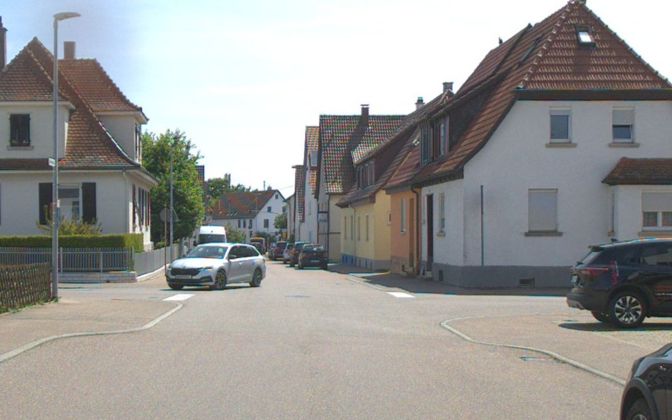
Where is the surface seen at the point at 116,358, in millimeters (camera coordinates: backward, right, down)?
(-13128, -2884, 1857)

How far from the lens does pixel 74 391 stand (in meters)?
10.2

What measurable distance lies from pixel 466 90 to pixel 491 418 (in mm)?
33109

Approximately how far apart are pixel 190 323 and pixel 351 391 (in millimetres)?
8516

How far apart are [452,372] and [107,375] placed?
420 centimetres

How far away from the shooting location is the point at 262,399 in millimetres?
9947

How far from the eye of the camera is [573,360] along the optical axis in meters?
14.4

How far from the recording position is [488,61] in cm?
4597

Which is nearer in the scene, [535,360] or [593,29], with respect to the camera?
[535,360]

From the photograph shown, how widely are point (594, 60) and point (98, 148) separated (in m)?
20.2

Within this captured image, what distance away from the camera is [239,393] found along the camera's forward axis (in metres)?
10.2

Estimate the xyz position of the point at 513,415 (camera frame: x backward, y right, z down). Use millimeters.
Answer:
(-9416, 1630, 1806)

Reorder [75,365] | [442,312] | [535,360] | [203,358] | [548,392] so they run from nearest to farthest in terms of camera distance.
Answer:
[548,392] → [75,365] → [203,358] → [535,360] → [442,312]

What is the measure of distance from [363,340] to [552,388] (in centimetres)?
532

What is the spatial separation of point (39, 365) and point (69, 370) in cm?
71

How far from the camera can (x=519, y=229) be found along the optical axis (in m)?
34.2

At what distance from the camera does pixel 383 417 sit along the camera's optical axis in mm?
9032

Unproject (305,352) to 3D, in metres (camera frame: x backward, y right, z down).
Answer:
(-14.30, -0.43, 1.93)

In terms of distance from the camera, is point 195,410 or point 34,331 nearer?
point 195,410

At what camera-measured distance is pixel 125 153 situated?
150ft

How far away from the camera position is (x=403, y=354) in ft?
47.4

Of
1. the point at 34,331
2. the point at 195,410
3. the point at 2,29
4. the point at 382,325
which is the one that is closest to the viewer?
the point at 195,410

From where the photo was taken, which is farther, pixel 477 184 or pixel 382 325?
pixel 477 184
